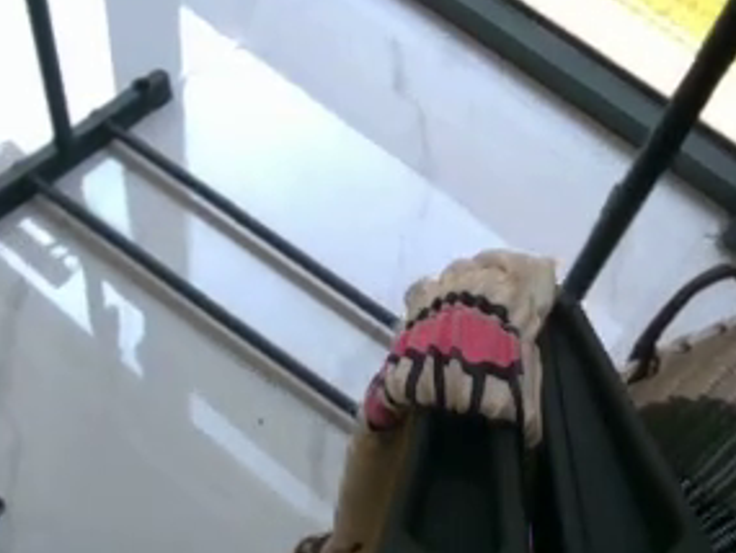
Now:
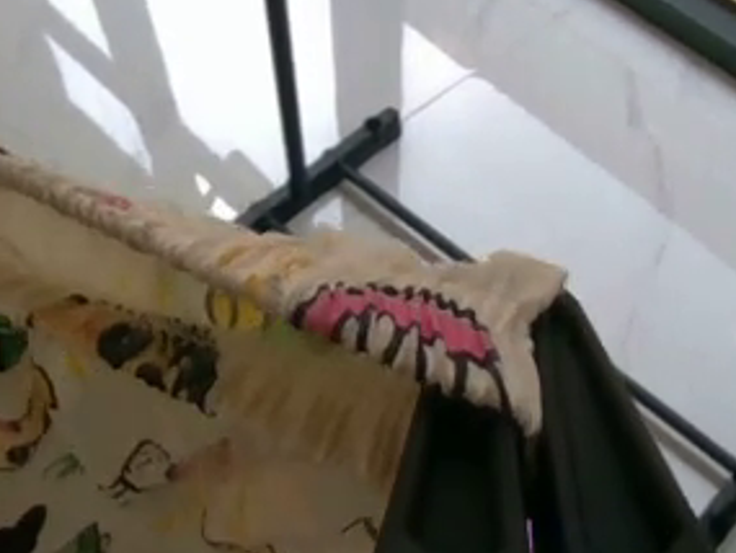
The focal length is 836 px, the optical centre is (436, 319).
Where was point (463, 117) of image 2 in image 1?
[236, 82]
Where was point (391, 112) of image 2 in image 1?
[160, 74]
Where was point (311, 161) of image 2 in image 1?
[76, 121]
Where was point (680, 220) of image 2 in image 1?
[441, 176]
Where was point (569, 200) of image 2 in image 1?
[339, 158]
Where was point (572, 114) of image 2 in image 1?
[340, 80]
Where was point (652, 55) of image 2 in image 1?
[413, 28]
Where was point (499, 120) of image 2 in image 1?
[272, 84]
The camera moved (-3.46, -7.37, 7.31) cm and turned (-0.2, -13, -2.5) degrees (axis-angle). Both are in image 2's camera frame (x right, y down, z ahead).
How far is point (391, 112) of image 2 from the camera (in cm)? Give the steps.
Match in image 1: (160, 74)
Lens distortion: small
With the camera's turn undone = (160, 74) rotated by (0.2, 13, 2.5) degrees = (369, 75)
Shift in y = 75 - 112 = -37 px
Pixels from centre = 75 - 319 = -244 px
Depth = (focal length · move down - pixels from centre · move ahead) / shift = (836 · (-7.37) - (-244) · 7.31) / (-37) = (-6161.32 - (-1783.64)) / (-37) = -4377.68 / (-37) = 118.3 cm
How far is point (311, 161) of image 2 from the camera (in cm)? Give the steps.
Match in image 1: (76, 121)
Lens distortion: small
With the camera's turn undone = (76, 121) rotated by (0.2, 13, 2.5) degrees = (292, 120)
Shift in y = 120 - 161 = -41 px
Pixels from centre = 120 - 319 = -199 px
Depth = (focal length · move down - pixels from centre · move ahead) / shift = (836 · (-7.37) - (-199) · 7.31) / (-41) = (-6161.32 - (-1454.69)) / (-41) = -4706.63 / (-41) = 114.8 cm
